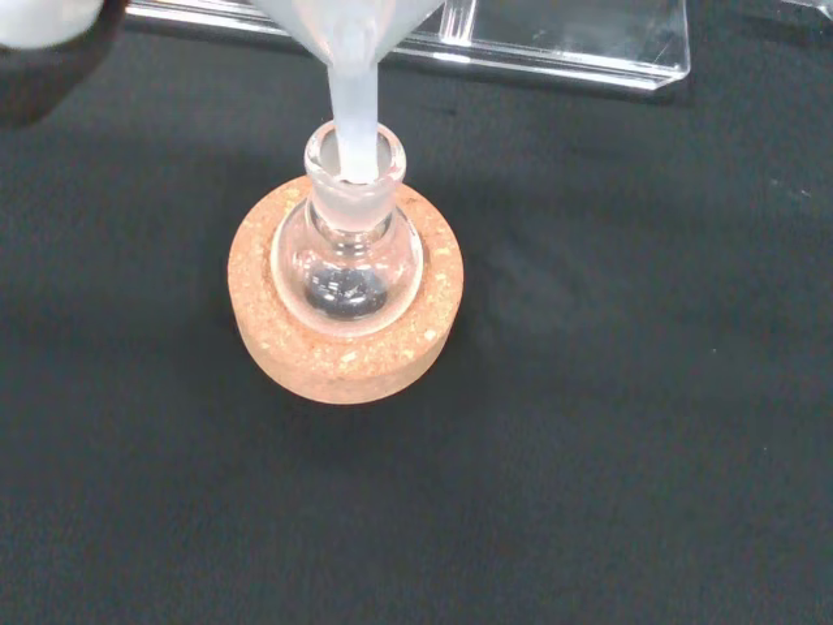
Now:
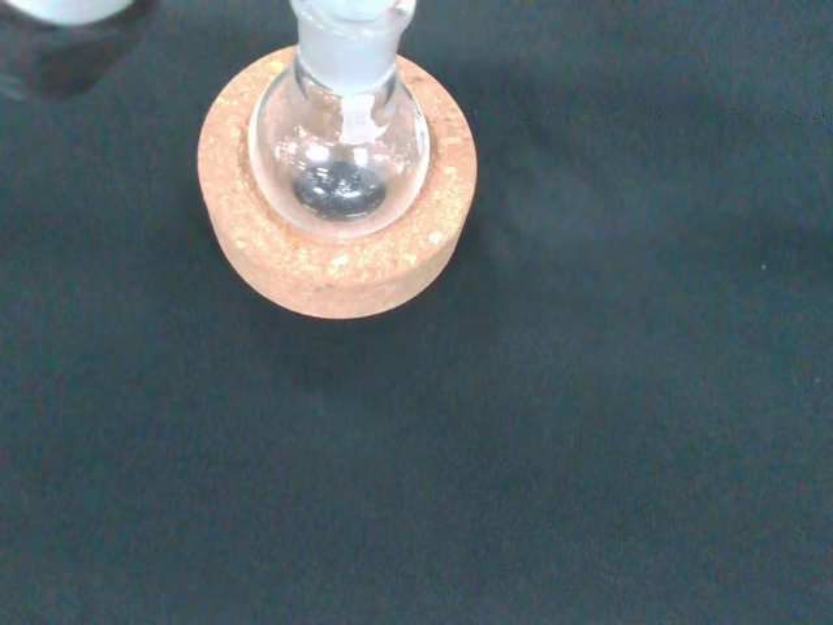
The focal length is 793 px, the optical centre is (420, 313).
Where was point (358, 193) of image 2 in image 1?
[363, 298]
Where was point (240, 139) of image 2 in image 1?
[263, 256]
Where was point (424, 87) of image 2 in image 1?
[417, 206]
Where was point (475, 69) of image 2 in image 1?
[460, 184]
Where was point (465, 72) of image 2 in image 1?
[451, 187]
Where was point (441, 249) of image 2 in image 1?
[435, 344]
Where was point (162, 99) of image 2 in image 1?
[193, 218]
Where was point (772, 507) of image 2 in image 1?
[729, 562]
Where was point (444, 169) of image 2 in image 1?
[436, 276]
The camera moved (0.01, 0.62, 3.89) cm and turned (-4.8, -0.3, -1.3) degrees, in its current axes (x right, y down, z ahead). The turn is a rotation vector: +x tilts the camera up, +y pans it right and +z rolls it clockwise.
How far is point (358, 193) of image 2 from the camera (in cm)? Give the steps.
Match in image 1: (363, 298)
Lens distortion: small
Corrected for the turn = (363, 298) rotated by (4.8, 0.3, 1.3) degrees = (368, 230)
Parallax in y = 230 - 193 = 37 px
Pixels from centre = 230 - 313 = -83 px
Depth = (focal length × move down - pixels from centre × move ahead) / parallax = (793 × 0.62 - (-83) × 3.89) / 37 = (491.66 - (-322.87)) / 37 = 814.53 / 37 = 22.0 cm
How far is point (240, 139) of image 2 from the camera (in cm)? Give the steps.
Match in image 1: (263, 256)
Lens distortion: small
Corrected for the turn = (263, 256) rotated by (4.8, 0.3, 1.3) degrees = (268, 185)
Parallax in y = 185 - 139 = 46 px
Pixels from centre = 185 - 313 = -128 px
Depth = (focal length × move down - pixels from centre × move ahead) / parallax = (793 × 0.62 - (-128) × 3.89) / 46 = (491.66 - (-497.92)) / 46 = 989.58 / 46 = 21.5 cm
